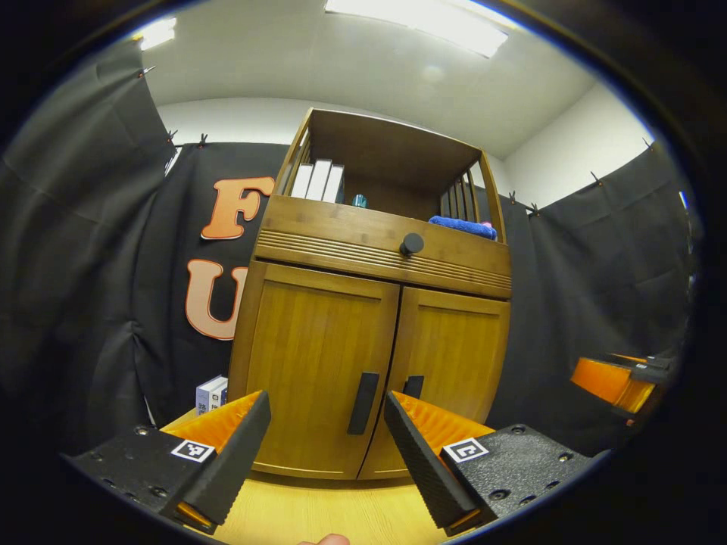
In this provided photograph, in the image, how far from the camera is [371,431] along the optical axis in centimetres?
36.3

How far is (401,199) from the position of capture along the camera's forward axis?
35.67 inches

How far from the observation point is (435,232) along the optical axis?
1.591ft

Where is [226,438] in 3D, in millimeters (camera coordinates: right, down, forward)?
(-58, 86, 71)

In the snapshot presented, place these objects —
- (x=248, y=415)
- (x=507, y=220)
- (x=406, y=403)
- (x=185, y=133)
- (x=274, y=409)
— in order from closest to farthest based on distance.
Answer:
(x=248, y=415)
(x=406, y=403)
(x=274, y=409)
(x=507, y=220)
(x=185, y=133)

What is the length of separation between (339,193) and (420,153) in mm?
405

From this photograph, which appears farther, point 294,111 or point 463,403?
point 294,111

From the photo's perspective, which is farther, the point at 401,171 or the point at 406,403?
the point at 401,171

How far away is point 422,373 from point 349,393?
0.15 metres

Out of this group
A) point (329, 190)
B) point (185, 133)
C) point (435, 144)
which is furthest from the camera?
point (185, 133)

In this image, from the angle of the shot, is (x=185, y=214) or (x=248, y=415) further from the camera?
(x=185, y=214)

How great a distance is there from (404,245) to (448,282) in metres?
0.13

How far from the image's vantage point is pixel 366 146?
0.74 meters

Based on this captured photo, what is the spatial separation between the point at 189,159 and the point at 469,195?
4.029ft

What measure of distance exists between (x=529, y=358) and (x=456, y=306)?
2.840 ft

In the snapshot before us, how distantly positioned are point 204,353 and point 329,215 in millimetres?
748

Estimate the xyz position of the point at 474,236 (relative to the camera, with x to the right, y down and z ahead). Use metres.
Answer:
(0.254, -0.092, 0.506)

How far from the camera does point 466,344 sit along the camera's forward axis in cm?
45.4

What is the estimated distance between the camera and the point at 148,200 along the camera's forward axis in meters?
0.68

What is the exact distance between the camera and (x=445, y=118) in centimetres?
197.8

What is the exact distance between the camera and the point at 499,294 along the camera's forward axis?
475 millimetres

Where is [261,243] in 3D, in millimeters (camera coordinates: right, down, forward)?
(-183, -61, 407)

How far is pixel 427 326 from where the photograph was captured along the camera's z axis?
43.9 centimetres
